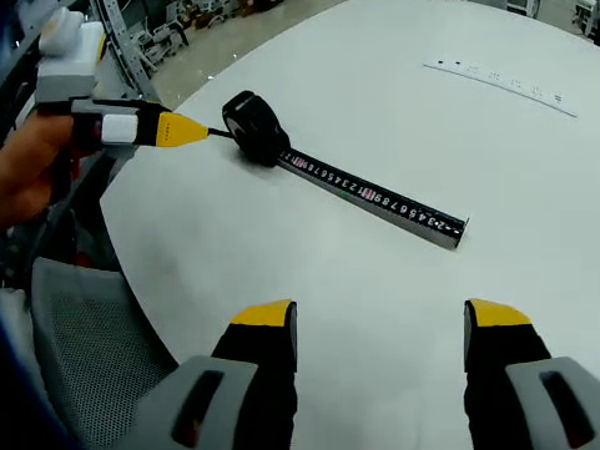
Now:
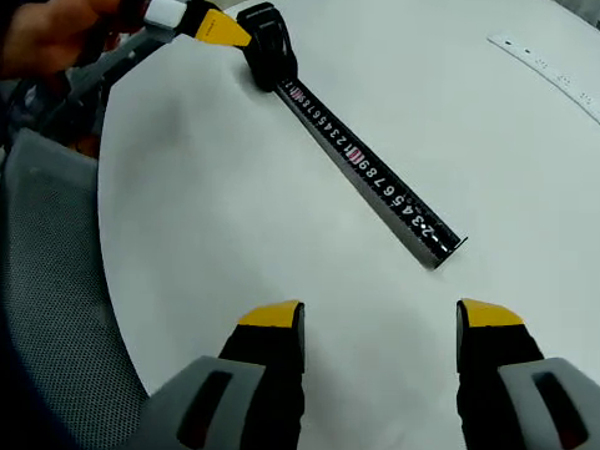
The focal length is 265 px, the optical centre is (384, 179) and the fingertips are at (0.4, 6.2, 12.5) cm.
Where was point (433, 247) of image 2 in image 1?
[449, 233]
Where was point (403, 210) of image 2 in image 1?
[419, 218]
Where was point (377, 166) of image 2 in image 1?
[388, 195]
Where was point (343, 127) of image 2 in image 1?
[350, 176]
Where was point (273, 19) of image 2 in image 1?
[260, 105]
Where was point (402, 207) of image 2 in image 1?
[417, 216]
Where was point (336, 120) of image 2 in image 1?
[342, 172]
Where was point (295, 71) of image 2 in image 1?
[288, 144]
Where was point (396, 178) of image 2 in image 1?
[404, 199]
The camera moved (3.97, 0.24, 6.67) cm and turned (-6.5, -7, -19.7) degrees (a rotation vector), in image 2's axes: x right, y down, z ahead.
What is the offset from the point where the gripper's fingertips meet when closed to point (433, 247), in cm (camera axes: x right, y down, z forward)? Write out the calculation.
In image 1: (449, 233)
Lens distortion: small
With the camera's turn undone = (449, 233) rotated by (6.5, 7, 19.7) degrees = (465, 228)
Disparity in x = 465 - 433 = 32 px
Pixels from centre = 465 - 384 = 81 px
Depth = (focal length * move right - pixels from centre * move ahead) / disparity = (265 * 3.97 - 81 * 6.67) / 32 = (1052.05 - 540.27) / 32 = 511.78 / 32 = 16.0 cm
Right of the camera ~ 3.0 cm
Down from the camera ~ 4.3 cm
Offset = (right, down, depth) - fingertips = (3.0, 4.3, 16.0) - (0.4, 6.2, 12.5) = (2.6, -1.9, 3.5) cm
Between the fingers? no
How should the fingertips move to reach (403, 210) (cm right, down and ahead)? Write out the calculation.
In image 1: (419, 218)
Lens distortion: small
With the camera's turn undone = (419, 218) rotated by (6.5, 7, 19.7) degrees = (441, 204)
Disparity in x = 441 - 403 = 38 px
Pixels from centre = 441 - 384 = 57 px
Depth = (focal length * move right - pixels from centre * move ahead) / disparity = (265 * 3.97 - 57 * 6.67) / 38 = (1052.05 - 380.19) / 38 = 671.86 / 38 = 17.7 cm
Right of the camera = (x - centre x) * depth / focal length = (403 - 384) * 17.7 / 265 = 1.3 cm
Down from the camera = (y - centre y) * depth / focal length = (210 - 179) * 17.7 / 265 = 2.1 cm
Offset = (right, down, depth) - fingertips = (1.3, 2.1, 17.7) - (0.4, 6.2, 12.5) = (0.9, -4.1, 5.2) cm
Between the fingers? no
